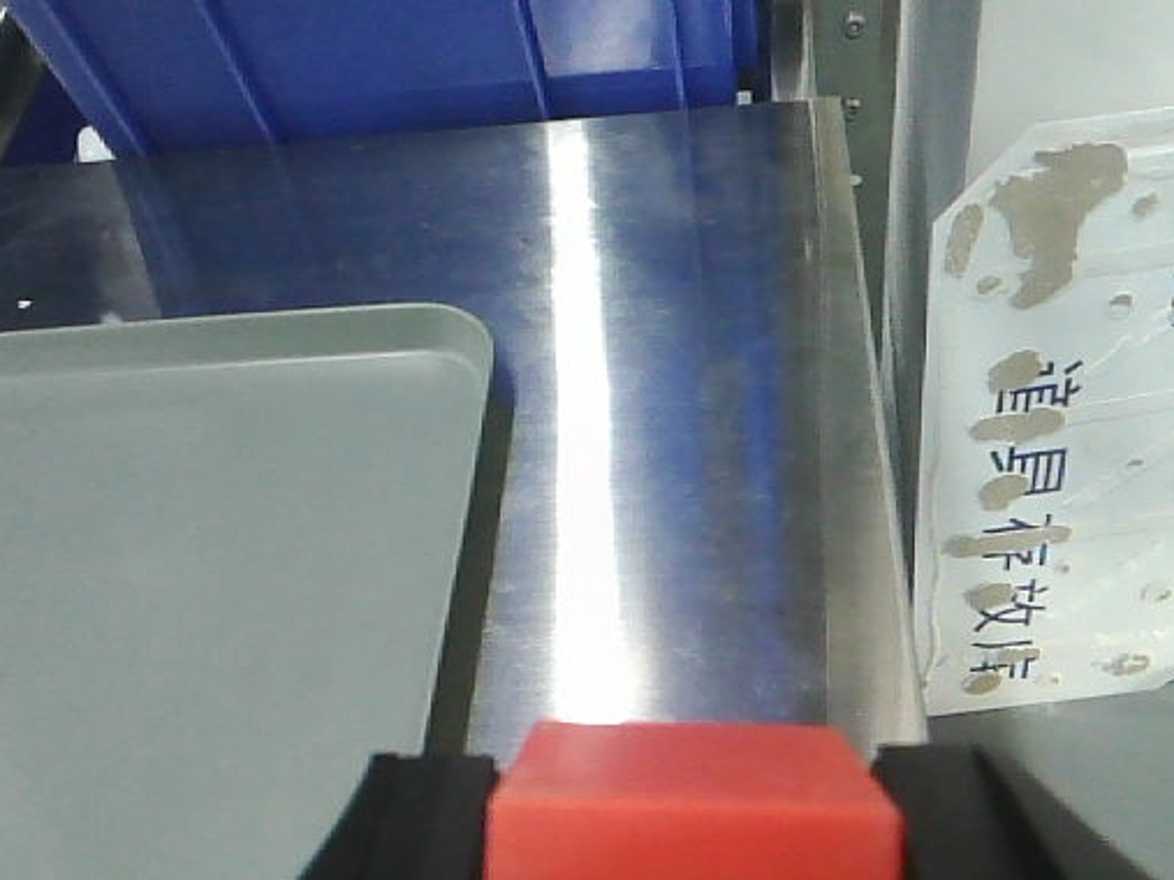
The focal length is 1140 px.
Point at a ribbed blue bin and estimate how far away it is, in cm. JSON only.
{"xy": [170, 75], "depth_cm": 53.7}
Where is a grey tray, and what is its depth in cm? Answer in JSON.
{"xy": [202, 515], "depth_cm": 38.2}
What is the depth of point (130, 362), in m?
0.43
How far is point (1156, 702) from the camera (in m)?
1.18
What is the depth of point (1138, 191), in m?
0.76
